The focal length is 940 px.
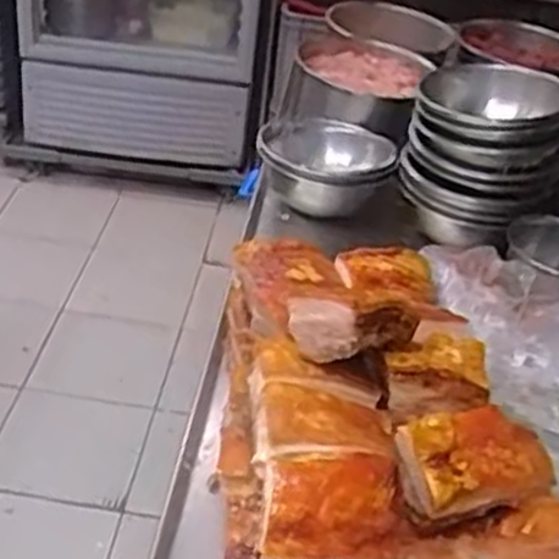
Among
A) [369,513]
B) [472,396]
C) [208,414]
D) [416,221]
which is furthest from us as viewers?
[416,221]

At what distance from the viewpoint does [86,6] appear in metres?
2.717

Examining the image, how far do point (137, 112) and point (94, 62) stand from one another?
0.197 metres

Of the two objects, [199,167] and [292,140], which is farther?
[199,167]

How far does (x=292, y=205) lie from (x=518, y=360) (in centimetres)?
39.8

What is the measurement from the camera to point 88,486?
6.063 ft

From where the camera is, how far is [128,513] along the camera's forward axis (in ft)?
5.878

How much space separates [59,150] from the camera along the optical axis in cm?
271.9

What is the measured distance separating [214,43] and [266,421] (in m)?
2.226

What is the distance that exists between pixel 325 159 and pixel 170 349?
1.226 meters

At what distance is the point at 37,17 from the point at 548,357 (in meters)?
2.227

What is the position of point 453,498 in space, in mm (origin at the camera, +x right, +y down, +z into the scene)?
(124, 156, 671)

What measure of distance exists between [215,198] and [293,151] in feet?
5.171

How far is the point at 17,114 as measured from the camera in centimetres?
277.3

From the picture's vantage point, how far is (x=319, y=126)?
47.31 inches

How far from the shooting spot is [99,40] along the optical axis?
9.170 feet

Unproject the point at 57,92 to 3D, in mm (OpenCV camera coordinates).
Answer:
(-648, -548, 2733)

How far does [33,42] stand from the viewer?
2.704 metres

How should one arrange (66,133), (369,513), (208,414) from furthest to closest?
(66,133) > (208,414) > (369,513)

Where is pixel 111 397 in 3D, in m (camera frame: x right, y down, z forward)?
(-0.379, 0.266, 2.116)

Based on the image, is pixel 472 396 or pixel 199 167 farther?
pixel 199 167

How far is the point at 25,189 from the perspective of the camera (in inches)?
110.48
